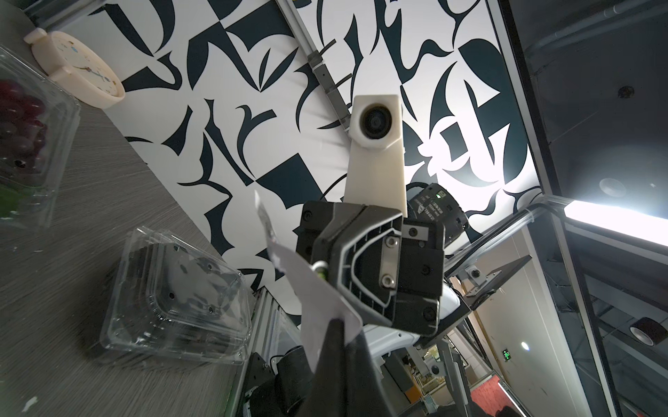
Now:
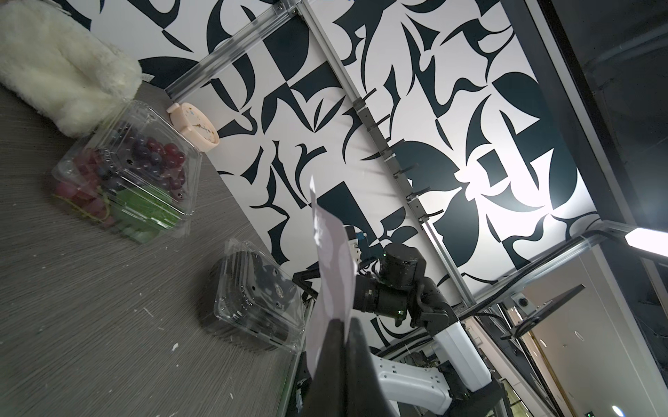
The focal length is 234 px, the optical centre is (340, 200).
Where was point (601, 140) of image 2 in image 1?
[534, 122]
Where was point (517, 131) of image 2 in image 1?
[478, 104]
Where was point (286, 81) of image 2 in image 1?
[220, 20]
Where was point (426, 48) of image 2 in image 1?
[392, 0]
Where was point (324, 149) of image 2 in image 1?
[273, 113]
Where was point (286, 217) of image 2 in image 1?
[228, 196]
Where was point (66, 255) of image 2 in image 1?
out of view
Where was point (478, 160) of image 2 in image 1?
[441, 132]
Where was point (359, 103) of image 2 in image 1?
[315, 58]
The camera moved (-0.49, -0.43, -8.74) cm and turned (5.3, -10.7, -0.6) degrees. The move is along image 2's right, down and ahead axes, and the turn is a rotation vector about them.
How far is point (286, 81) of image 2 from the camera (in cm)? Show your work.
Same point in image 1: (220, 20)
Lens distortion: small, but non-square pixels can throw off triangulation
Depth by eye ≈ 70.7 cm
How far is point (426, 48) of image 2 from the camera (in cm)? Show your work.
Same point in image 1: (392, 0)
Lens distortion: small, but non-square pixels can throw off triangulation
Depth by eye ≈ 68.9 cm
